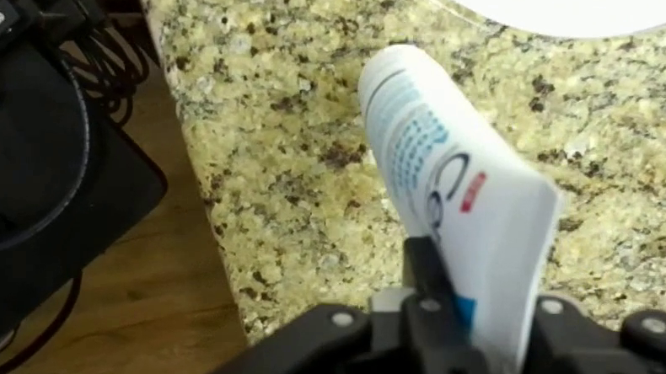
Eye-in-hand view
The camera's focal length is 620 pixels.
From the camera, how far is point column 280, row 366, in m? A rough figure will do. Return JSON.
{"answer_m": 0.10}
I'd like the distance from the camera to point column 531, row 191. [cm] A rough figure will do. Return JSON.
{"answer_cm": 11}
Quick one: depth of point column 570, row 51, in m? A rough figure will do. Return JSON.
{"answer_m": 0.34}
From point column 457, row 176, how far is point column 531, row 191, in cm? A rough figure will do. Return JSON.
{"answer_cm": 3}
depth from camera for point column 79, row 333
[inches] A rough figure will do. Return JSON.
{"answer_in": 55}
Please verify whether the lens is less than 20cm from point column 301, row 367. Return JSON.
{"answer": true}
